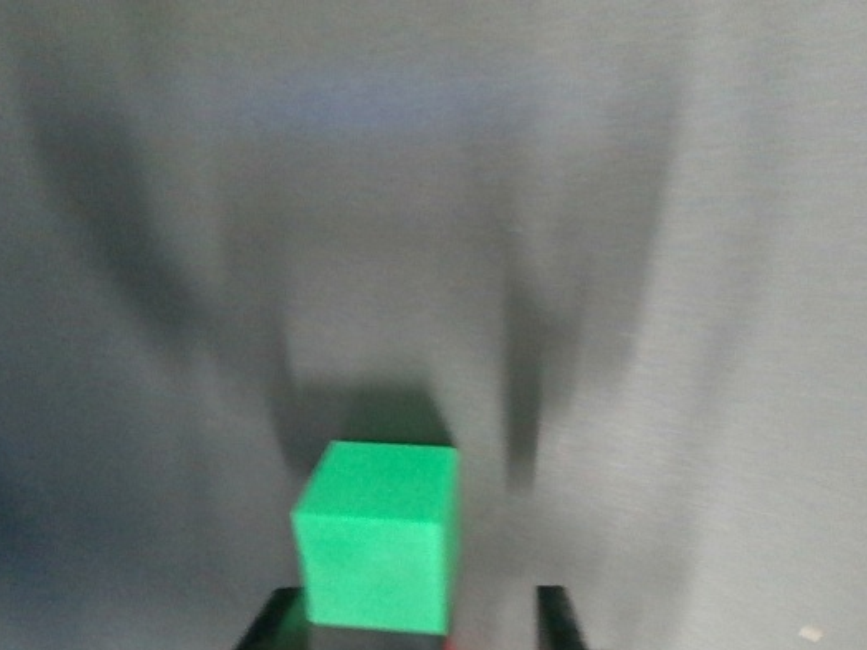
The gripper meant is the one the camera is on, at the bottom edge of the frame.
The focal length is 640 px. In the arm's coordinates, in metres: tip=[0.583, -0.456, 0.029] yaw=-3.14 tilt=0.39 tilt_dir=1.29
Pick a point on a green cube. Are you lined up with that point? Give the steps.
Green cube: pixel (374, 516)
Going straight down, the gripper lands at: (422, 643)
Offset right in the picture ≈ -0.008 m
Offset up in the picture ≈ 0.043 m
Picture right, in the arm's axes = (cos(yaw), sin(yaw)) = (cos(-3.14), sin(-3.14)) = (-1.000, -0.002)
Picture up, in the arm's axes = (-sin(yaw), cos(yaw)) = (0.002, -1.000)
Move = offset right × picture right + offset up × picture up = -0.008 × (-1.000, -0.002) + 0.043 × (0.002, -1.000) = (0.008, -0.043) m
New position = tip + move = (0.583, -0.456) + (0.008, -0.043) = (0.591, -0.499) m
Distance to move = √(0.008² + (-0.043)²) = 0.044 m
Lined up (within 0.02 m)? 0.044 ≥ 0.02, so no
